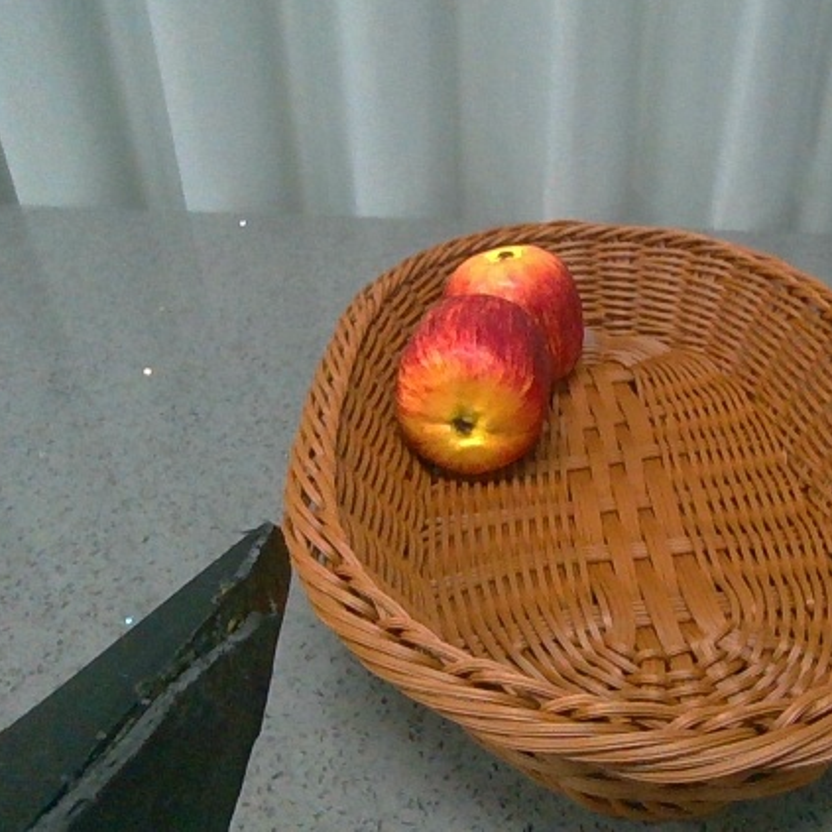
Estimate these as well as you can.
Report fingertip-to-apple basket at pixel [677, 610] range. Measure in cm. Just the number.
Answer: 18.6
